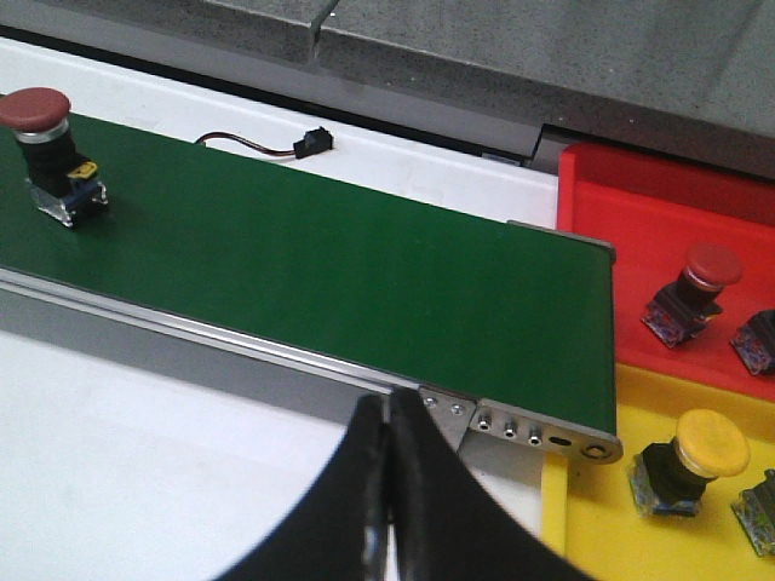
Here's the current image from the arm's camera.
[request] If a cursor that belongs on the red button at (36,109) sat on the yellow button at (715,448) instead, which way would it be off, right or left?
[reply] right
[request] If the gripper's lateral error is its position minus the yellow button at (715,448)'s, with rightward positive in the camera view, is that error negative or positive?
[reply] negative
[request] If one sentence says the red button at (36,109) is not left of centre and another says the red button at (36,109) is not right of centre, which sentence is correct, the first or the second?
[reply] the second
